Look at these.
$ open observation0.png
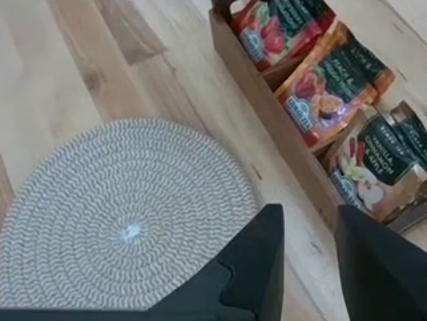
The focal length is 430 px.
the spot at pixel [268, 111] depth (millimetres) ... 350
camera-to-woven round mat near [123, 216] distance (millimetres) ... 350
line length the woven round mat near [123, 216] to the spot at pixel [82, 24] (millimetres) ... 213
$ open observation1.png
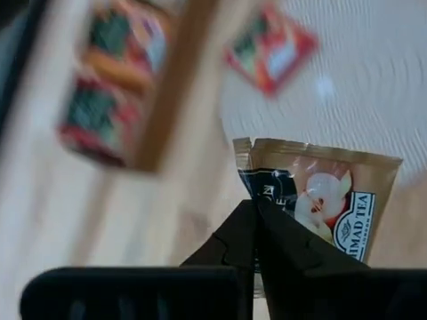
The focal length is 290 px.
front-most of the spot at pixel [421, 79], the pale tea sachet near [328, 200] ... pale tea sachet near [328, 200]
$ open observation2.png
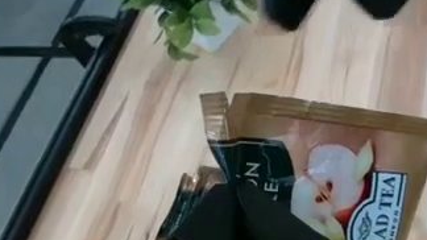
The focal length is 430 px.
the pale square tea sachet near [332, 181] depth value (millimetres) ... 116
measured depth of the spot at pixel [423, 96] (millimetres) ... 362
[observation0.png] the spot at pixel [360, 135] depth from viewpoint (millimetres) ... 284
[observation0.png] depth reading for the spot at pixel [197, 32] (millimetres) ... 428
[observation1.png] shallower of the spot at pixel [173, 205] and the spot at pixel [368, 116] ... spot at pixel [368, 116]
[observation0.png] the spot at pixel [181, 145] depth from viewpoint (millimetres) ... 371
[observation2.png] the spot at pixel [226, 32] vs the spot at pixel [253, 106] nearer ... spot at pixel [253, 106]
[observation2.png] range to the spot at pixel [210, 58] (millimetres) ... 485
